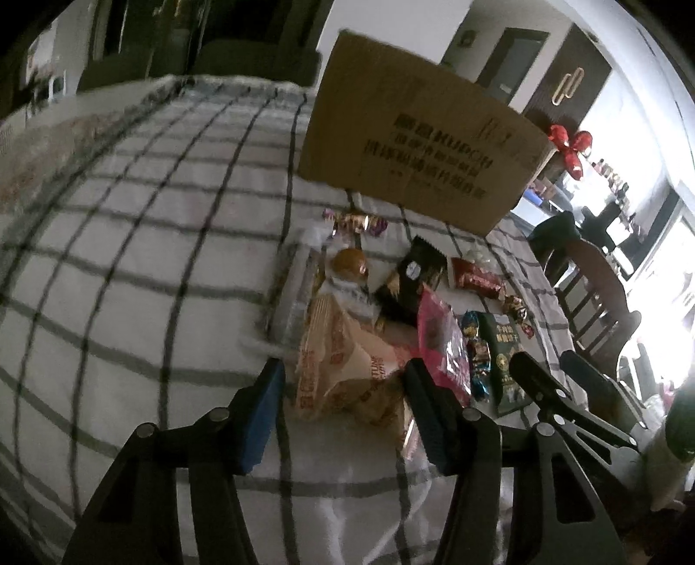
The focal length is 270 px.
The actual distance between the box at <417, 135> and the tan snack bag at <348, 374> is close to 20.3 centimetres.
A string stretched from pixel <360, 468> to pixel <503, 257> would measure 28.2 centimetres.
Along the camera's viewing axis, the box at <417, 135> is 19.4 centimetres out.
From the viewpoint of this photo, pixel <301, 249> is 16.8 centimetres away.
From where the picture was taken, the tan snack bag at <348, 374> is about 9.7 centimetres away.
